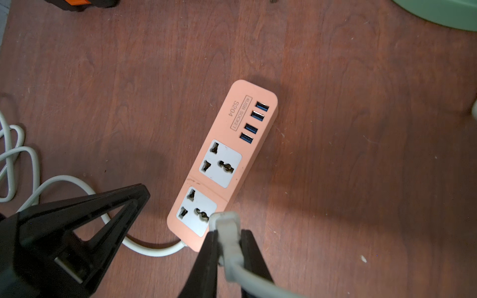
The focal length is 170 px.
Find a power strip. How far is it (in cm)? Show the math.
Location: (234, 141)
Endpoints: (183, 242), (261, 87)
Apparent span = √((261 - 183)² + (242 - 87)²) = 174 px
Actual span ≈ 15.6 cm
Distance = focal length × actual span / apparent span = 170 × 15.6 / 174 = 15.2 cm
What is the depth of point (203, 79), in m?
0.216
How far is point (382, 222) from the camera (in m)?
0.150
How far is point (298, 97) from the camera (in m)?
0.181
